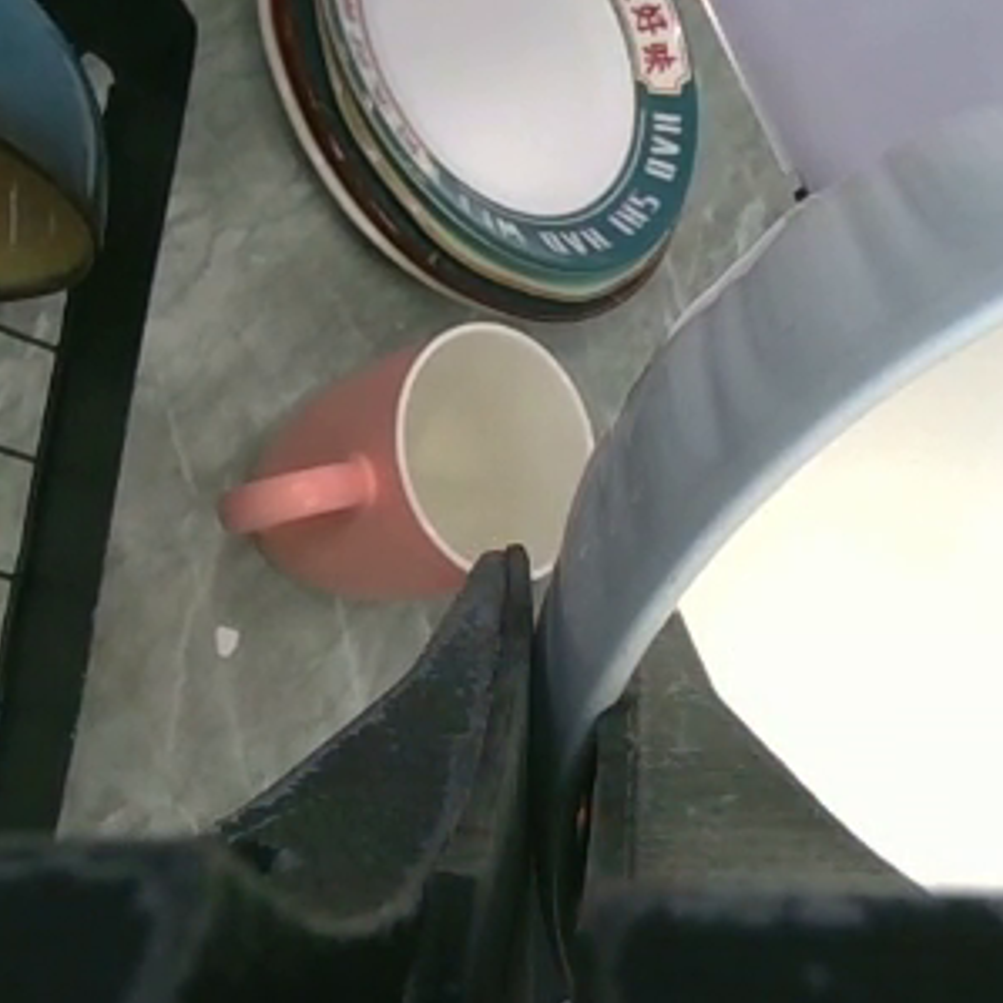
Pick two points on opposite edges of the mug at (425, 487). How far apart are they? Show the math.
True size: about 11.3 cm
Edges: (277, 562), (583, 409)
Size in the image = sqrt((583 - 277)^2 + (562 - 409)^2) = 342 px
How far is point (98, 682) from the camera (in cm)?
44.9
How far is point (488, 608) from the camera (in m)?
0.124
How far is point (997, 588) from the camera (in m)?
0.168
